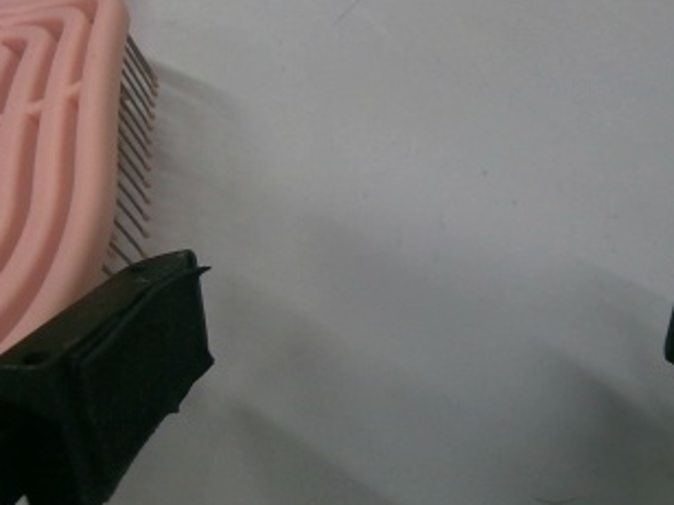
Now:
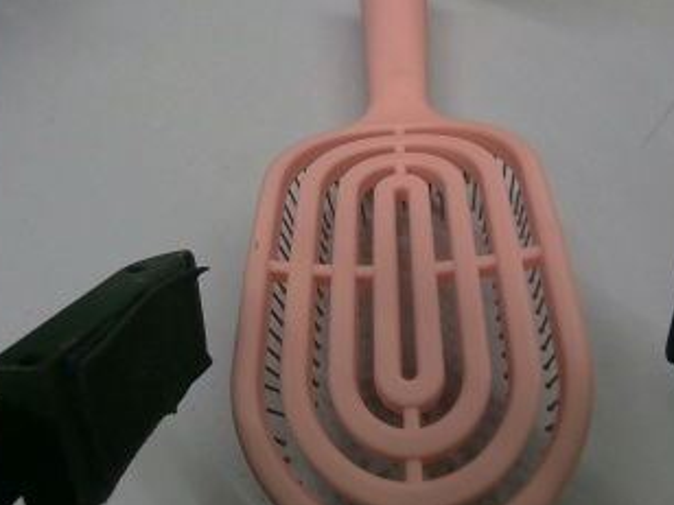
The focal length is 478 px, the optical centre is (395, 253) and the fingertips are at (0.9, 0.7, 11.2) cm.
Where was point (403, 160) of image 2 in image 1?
out of view
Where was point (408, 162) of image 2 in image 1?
[2, 36]
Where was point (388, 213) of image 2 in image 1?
out of view
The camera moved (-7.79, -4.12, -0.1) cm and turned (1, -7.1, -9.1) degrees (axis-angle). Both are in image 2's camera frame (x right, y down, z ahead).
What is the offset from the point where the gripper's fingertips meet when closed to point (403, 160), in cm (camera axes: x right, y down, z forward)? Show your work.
Same point in image 1: out of view, so can't triangulate
Depth: about 13.2 cm
Right of the camera = (x - centre x) * depth / focal length = (403 - 395) * 13.2 / 478 = 0.2 cm
Down from the camera = (y - centre y) * depth / focal length = (160 - 253) * 13.2 / 478 = -2.6 cm
From the fingertips = (right, down, depth) - fingertips = (0.2, -2.6, 13.2) - (0.9, 0.7, 11.2) = (-0.7, -3.3, 2.0) cm
Between the fingers? no
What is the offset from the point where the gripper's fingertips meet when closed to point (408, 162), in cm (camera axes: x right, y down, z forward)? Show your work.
Same point in image 1: (2, 36)
Lens distortion: small
Corrected for the turn = (2, 36) rotated by (-1, 7.1, 9.1) degrees = (129, 14)
Disparity in x = 129 - 408 = -279 px
Pixels from centre = 129 - 395 = -266 px
Depth = (focal length * move right - pixels from centre * move ahead) / disparity = (478 * (-7.79) - (-266) * (-0.1)) / (-279) = (-3723.62 - 26.6) / (-279) = -3750.22 / (-279) = 13.4 cm
Right of the camera = (x - centre x) * depth / focal length = (408 - 395) * 13.4 / 478 = 0.4 cm
Down from the camera = (y - centre y) * depth / focal length = (162 - 253) * 13.4 / 478 = -2.6 cm
From the fingertips = (right, down, depth) - fingertips = (0.4, -2.6, 13.4) - (0.9, 0.7, 11.2) = (-0.5, -3.3, 2.2) cm
Between the fingers? no
